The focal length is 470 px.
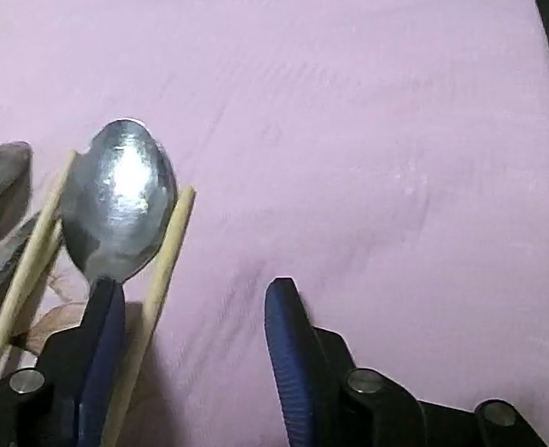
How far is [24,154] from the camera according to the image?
156 millimetres

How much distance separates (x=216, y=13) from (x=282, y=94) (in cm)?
6.5

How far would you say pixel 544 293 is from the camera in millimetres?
130

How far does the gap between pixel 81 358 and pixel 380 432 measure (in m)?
0.058

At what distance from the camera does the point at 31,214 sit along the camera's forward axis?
146 millimetres

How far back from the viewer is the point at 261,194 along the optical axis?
15.0cm

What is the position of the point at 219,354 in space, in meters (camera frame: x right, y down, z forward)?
(-0.014, 0.036, 0.122)

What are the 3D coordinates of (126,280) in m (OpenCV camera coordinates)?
(-0.044, 0.018, 0.135)

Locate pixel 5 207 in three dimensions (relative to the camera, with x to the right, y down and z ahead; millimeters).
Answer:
(-95, -4, 146)

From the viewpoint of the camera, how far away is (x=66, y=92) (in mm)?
179

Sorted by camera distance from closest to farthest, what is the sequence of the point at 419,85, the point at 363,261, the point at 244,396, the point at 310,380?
the point at 310,380 < the point at 244,396 < the point at 363,261 < the point at 419,85

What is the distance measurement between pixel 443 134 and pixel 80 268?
0.134 m

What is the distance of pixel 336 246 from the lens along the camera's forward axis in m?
0.140

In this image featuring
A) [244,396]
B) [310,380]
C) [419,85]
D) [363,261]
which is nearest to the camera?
[310,380]

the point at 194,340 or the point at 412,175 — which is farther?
the point at 412,175

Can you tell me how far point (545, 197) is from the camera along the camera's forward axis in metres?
0.148

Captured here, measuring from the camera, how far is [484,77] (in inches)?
7.07

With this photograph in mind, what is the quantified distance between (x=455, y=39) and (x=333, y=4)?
0.061 metres

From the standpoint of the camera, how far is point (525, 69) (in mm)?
184

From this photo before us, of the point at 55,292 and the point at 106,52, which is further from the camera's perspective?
the point at 106,52

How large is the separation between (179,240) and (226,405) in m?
0.053

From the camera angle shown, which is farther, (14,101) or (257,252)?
(14,101)

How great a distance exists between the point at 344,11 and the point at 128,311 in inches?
6.48
